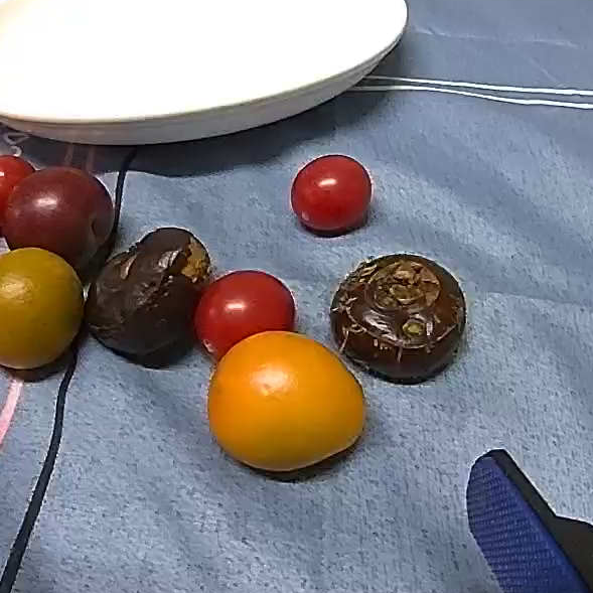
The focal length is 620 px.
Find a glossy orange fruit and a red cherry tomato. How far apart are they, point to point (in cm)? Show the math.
Glossy orange fruit: pixel (285, 401), depth ≈ 14.9 cm
Red cherry tomato: pixel (245, 308), depth ≈ 17.9 cm
Gap in the image plane ≈ 2.3 cm
Depth gap = 17.9 − 14.9 = 3.0 cm
Distance = √(gap in the image plane² + depth gap²) = √(2.3² + 3.0²) = 3.8 cm
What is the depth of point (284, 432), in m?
0.149
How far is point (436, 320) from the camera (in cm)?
17.6
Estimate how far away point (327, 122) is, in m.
0.280
